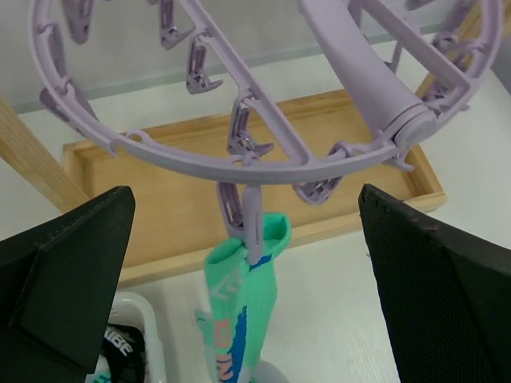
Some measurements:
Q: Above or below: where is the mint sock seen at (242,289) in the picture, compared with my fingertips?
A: below
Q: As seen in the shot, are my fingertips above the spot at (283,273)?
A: yes
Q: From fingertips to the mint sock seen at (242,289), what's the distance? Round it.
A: 0.11 m
